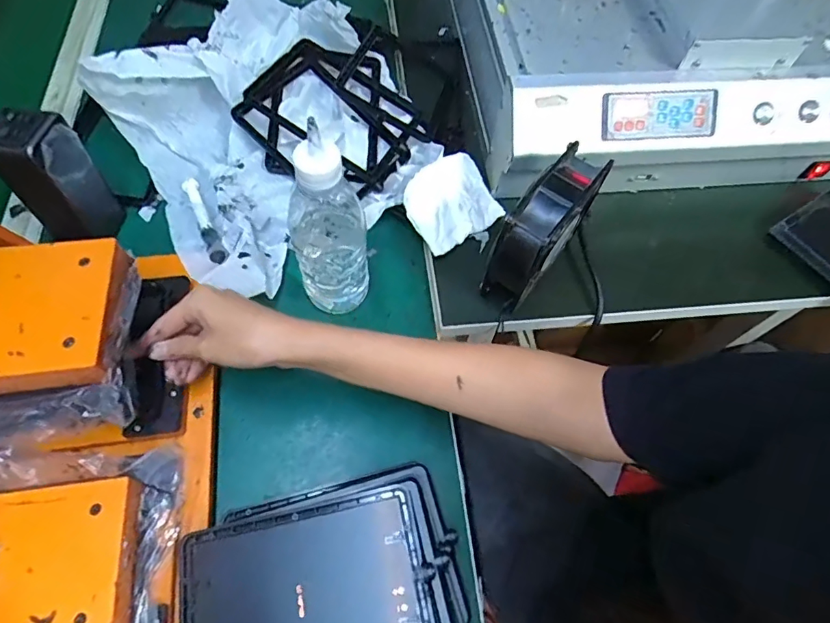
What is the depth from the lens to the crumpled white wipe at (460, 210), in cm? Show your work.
Opposite edges: (411, 225), (483, 180)
Real span parallel to the image plane ≈ 8.9 cm
Apparent span = sqrt((483 - 411)^2 + (225 - 180)^2) = 85 px
Focal length ≈ 480 px
Distance = focal length * real span / apparent span = 480 * 8.9 / 85 = 50.3 cm
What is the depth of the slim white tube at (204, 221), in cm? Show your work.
Opposite edges: (187, 179), (221, 263)
Real span parallel to the image plane ≈ 9.2 cm
Apparent span = sqrt((221 - 187)^2 + (263 - 179)^2) = 91 px
Distance = focal length * real span / apparent span = 480 * 9.2 / 91 = 48.5 cm
